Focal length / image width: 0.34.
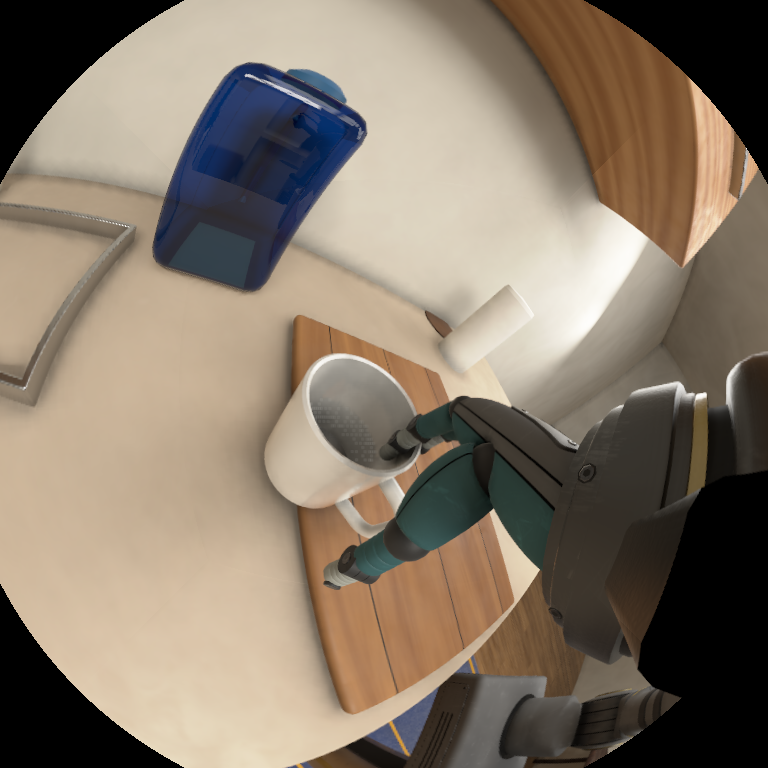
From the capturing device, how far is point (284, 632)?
120mm

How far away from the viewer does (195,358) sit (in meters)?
0.205

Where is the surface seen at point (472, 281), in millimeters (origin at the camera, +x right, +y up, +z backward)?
(257, 297, -688)

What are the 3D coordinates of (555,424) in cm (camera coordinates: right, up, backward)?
(247.2, -58.4, -316.9)

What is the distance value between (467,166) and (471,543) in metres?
0.675

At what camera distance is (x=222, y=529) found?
0.145 m

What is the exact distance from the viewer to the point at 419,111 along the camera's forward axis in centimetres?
28.2

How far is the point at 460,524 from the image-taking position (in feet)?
0.228

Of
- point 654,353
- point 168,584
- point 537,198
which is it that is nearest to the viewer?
point 168,584

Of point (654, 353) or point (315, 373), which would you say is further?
point (654, 353)

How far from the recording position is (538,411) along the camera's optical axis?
222.9 cm

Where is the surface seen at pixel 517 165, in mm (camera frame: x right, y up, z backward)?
(306, 500, -392)

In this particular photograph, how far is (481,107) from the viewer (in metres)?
0.273

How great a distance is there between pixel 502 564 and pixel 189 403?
17.16 inches

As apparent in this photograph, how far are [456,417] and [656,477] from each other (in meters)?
0.083

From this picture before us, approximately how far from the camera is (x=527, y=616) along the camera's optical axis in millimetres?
1434

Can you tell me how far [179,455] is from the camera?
0.500 feet

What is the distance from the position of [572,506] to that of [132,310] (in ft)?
1.095

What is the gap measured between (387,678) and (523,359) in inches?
52.87

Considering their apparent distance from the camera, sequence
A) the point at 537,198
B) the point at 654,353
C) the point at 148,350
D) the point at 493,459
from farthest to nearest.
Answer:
the point at 654,353 > the point at 537,198 > the point at 148,350 > the point at 493,459

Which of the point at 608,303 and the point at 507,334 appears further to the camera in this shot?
the point at 608,303

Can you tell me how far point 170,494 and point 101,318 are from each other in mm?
186
